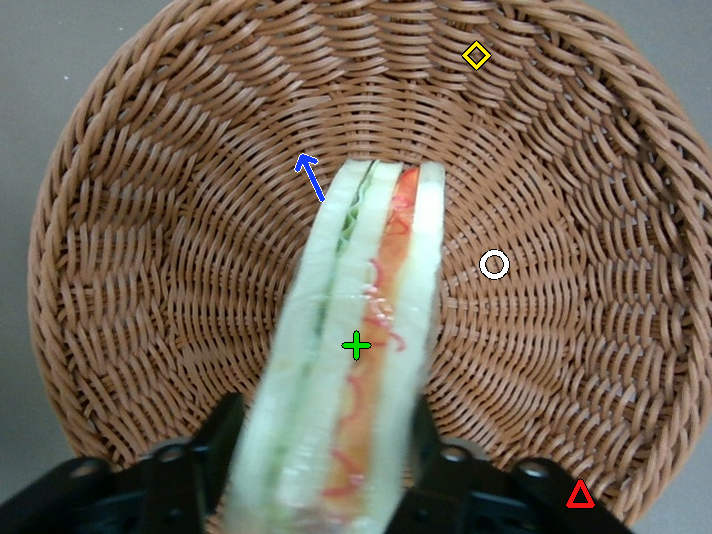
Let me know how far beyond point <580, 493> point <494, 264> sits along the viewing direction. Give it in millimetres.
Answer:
122 millimetres.
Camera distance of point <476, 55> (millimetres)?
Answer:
182 millimetres.
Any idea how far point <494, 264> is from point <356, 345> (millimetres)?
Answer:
108 millimetres.
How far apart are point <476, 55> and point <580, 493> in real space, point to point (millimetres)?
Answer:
166 millimetres.
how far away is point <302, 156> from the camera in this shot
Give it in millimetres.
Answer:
210 millimetres.
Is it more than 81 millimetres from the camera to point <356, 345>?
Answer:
Yes.
